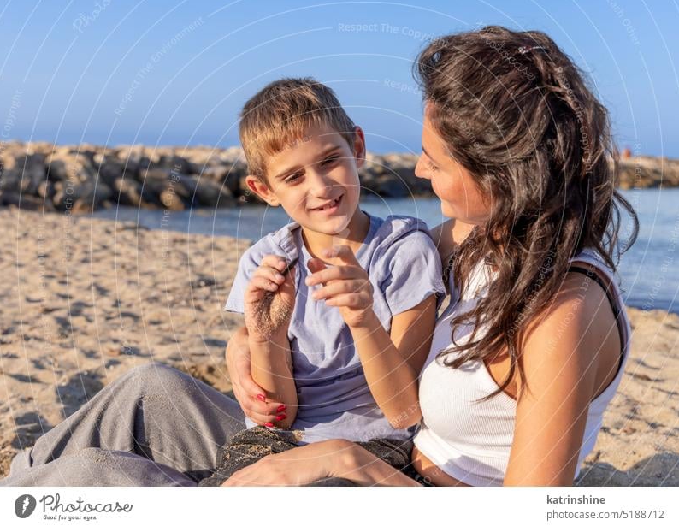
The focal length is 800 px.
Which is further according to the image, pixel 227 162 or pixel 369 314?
pixel 227 162

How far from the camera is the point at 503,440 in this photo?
213 centimetres

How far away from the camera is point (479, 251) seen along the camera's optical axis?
2301 mm

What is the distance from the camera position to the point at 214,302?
6.46m

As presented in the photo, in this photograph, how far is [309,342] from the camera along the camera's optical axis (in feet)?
8.28

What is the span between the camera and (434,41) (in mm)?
2235

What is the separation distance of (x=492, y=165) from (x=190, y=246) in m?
7.47

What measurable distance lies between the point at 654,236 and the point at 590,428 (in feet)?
28.2

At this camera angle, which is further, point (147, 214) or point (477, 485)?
point (147, 214)

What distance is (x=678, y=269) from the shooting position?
8.12 meters

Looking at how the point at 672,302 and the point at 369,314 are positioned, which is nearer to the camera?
the point at 369,314

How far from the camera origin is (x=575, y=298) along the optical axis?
187 cm

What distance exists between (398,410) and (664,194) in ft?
54.1

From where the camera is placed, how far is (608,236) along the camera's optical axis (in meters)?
2.20

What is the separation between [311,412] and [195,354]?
2586mm

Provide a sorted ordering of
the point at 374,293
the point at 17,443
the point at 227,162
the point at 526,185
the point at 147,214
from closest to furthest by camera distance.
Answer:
the point at 526,185, the point at 374,293, the point at 17,443, the point at 147,214, the point at 227,162

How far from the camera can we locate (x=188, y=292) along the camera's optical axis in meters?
6.70

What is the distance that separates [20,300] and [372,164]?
36.3 ft

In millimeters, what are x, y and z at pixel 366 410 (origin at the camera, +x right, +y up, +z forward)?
(85, -461, 2498)

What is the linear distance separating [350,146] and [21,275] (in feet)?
17.7

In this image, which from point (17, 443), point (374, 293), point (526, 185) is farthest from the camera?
point (17, 443)

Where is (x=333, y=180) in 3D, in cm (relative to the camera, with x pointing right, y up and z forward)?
(-2, 25, 244)

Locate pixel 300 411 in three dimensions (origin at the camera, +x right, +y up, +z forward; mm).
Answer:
(-124, -473, 2531)
